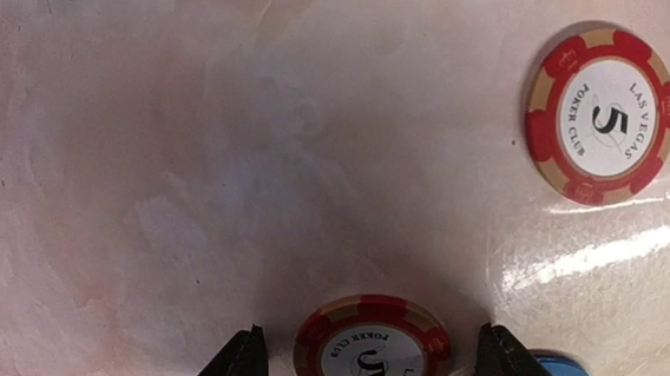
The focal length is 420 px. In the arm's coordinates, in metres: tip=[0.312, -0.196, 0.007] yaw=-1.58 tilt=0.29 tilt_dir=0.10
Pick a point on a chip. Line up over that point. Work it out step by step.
Chip: pixel (602, 107)
Going straight down, the gripper lands at: (371, 349)
Error right in the image ≈ 0.051 m
Error up in the image ≈ 0.058 m
Image right, in the arm's axes = (cos(yaw), sin(yaw)) = (cos(-1.58), sin(-1.58)) = (-0.009, -1.000)
Image up, in the arm's axes = (-sin(yaw), cos(yaw)) = (1.000, -0.009)
Move = error right × image right + error up × image up = 0.051 × (-0.009, -1.000) + 0.058 × (1.000, -0.009) = (0.058, -0.052) m
New position = tip + move = (0.312, -0.196) + (0.058, -0.052) = (0.370, -0.248) m
Length of the move = √(0.058² + (-0.052)²) = 0.078 m
Lined up before moving (within 0.02 m)? 0.078 ≥ 0.02, so no
